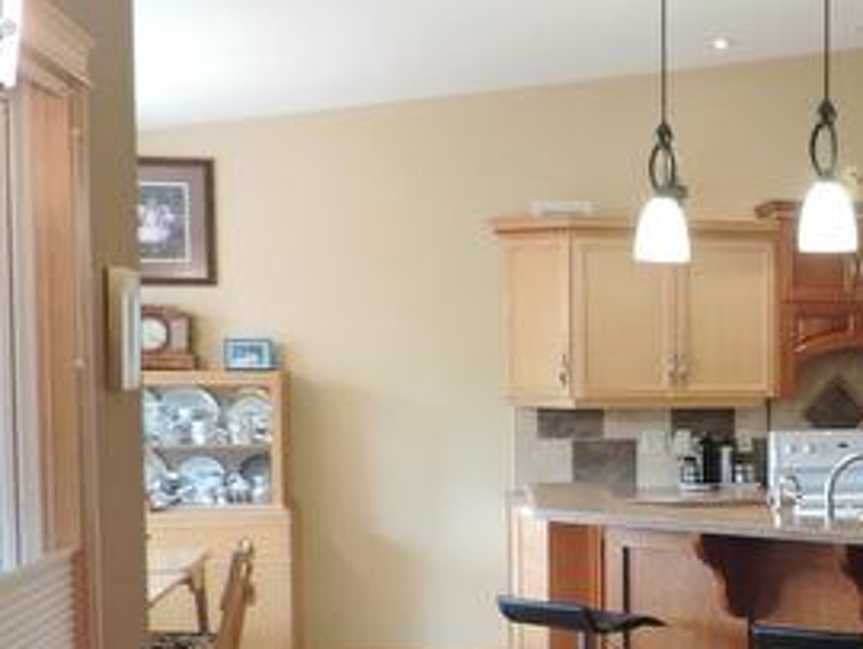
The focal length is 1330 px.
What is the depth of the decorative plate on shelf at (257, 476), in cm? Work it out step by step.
Edge pixels: (255, 454), (255, 504)
Physical span ≈ 24.1 cm
Span in pixels = 504 - 454 = 50 px
Depth = focal length * physical span / span in pixels = 1330 * 24.1 / 50 = 641.1 cm
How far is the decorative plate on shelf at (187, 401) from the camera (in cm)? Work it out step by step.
Edge pixels: (162, 401), (219, 404)
Physical span ≈ 27.1 cm
Span in pixels = sqrt((219 - 162)^2 + (404 - 401)^2) = 57 px
Depth = focal length * physical span / span in pixels = 1330 * 27.1 / 57 = 632.3 cm
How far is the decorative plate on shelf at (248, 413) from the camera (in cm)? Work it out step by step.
Edge pixels: (248, 388), (248, 445)
Physical span ≈ 27.6 cm
Span in pixels = 445 - 388 = 57 px
Depth = focal length * physical span / span in pixels = 1330 * 27.6 / 57 = 644.0 cm
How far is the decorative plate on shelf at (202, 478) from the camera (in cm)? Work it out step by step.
Edge pixels: (202, 456), (202, 506)
Physical span ≈ 24.3 cm
Span in pixels = 506 - 456 = 50 px
Depth = focal length * physical span / span in pixels = 1330 * 24.3 / 50 = 646.4 cm
